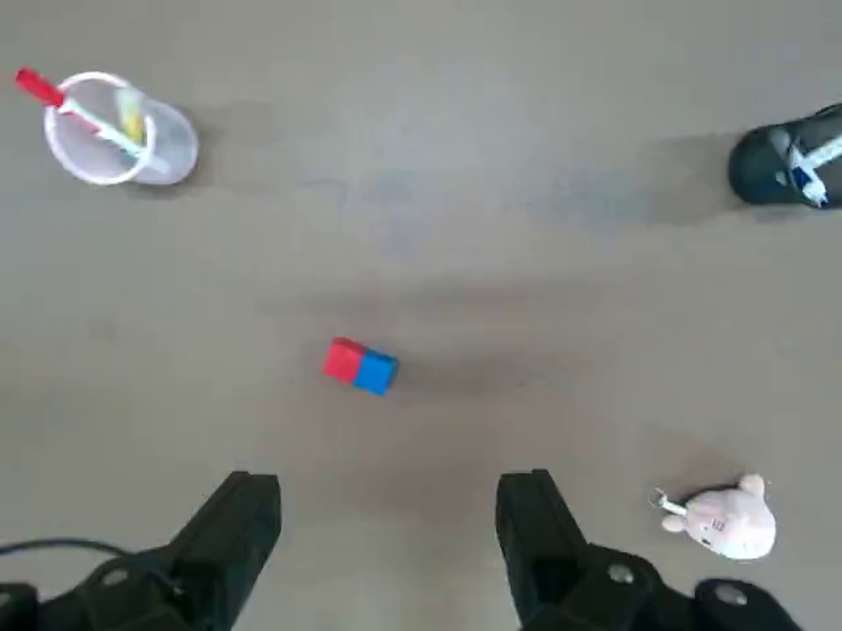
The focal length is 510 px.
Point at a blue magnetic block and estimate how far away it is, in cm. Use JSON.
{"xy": [374, 373], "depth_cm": 54.0}
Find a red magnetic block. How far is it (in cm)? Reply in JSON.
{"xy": [344, 359], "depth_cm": 53.9}
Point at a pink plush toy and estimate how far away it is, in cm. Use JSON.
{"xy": [730, 522], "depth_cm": 55.6}
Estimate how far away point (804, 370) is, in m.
0.584
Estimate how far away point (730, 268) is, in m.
0.559
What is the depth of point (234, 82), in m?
0.515
